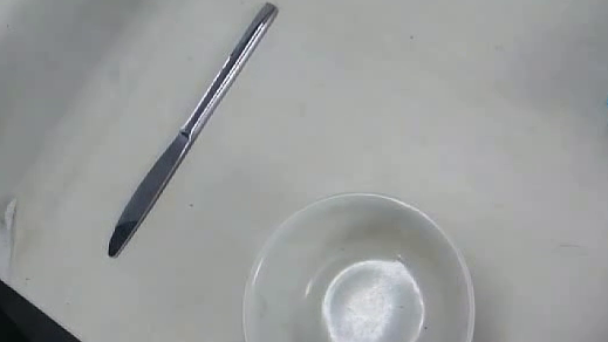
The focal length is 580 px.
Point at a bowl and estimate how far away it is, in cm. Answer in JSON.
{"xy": [360, 313], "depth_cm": 35.2}
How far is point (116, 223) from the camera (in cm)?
41.2
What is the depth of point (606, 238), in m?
0.335
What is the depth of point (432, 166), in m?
0.367
